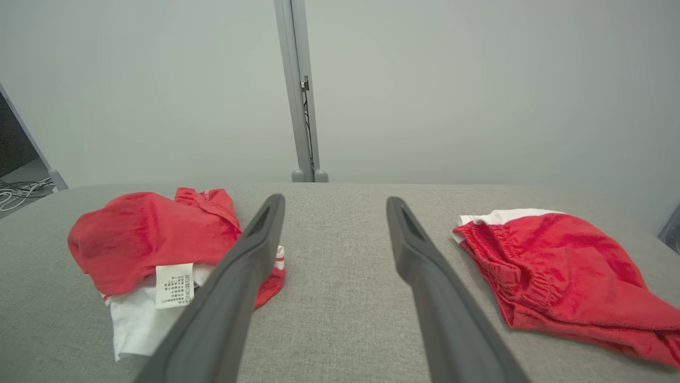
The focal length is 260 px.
what is the distance from camera to point [447, 61] minus the distance to point [415, 232]
Roughly is fine. Tell me briefly.
Just about 47 cm.
what is the distance from camera to point [152, 148] minus the distance to point [292, 47]
Roughly is fine. Tell me briefly.
Just about 20 cm.
Please compute the straight-line distance between point [415, 232] and point [267, 73]. Roughly is fine. Tell me briefly.
roughly 65 cm
Camera distance of point [267, 73]? Roughly is fine. Tell me briefly.
Maybe 63 cm.
